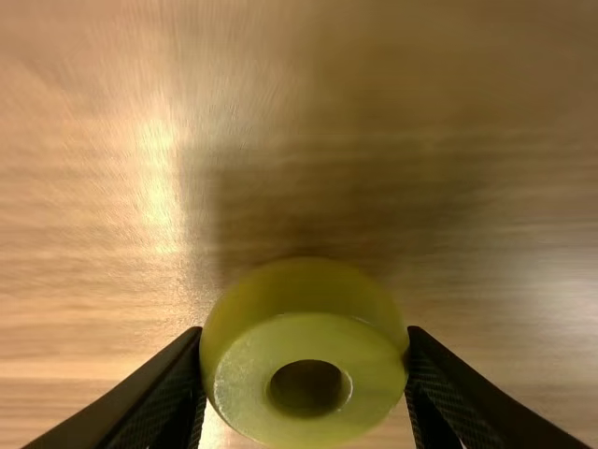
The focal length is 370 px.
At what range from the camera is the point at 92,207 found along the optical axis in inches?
3.73

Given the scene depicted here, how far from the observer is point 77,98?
8.4 centimetres

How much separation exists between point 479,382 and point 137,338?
0.10 metres

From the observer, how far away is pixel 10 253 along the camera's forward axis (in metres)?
0.10

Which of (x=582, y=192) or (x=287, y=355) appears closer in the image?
(x=287, y=355)

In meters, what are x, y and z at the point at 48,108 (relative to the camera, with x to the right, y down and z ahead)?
(-0.059, -0.027, 0.084)

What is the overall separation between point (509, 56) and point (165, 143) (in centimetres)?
8.4

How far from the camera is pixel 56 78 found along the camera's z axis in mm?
82

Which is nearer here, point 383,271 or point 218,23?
point 218,23

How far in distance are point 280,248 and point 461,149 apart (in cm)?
5.4

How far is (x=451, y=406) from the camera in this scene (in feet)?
0.23

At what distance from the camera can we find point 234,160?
0.301 feet

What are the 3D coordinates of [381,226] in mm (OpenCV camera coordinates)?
(22, 1, 101)

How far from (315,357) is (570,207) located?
0.09 m

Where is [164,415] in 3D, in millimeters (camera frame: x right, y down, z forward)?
(-27, 38, 71)

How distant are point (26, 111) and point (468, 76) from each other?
104 millimetres

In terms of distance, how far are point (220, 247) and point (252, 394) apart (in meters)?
0.04

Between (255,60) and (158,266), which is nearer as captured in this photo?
(255,60)

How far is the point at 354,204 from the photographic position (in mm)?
98

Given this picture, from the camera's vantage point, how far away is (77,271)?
10.2 cm

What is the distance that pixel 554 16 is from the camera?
0.08 meters
